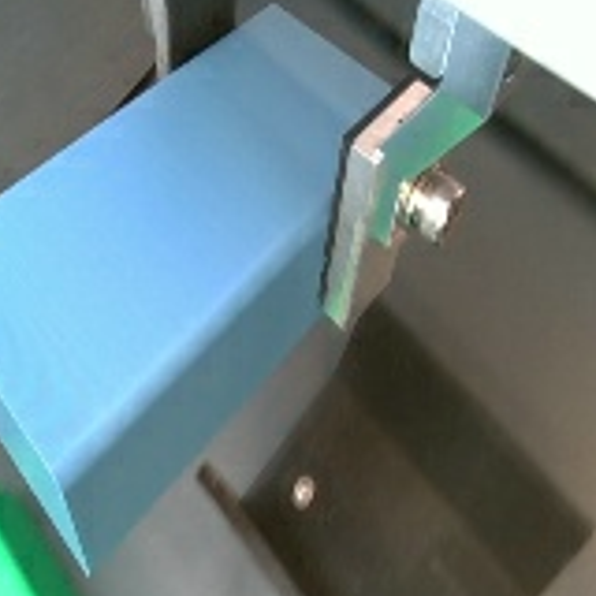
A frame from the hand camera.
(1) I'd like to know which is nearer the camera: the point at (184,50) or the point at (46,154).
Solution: point at (184,50)
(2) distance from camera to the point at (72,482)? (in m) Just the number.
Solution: 0.090
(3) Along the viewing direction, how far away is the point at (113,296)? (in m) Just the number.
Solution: 0.106
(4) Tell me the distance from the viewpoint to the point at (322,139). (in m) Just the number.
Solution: 0.136
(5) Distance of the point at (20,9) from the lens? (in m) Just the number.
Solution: 0.348
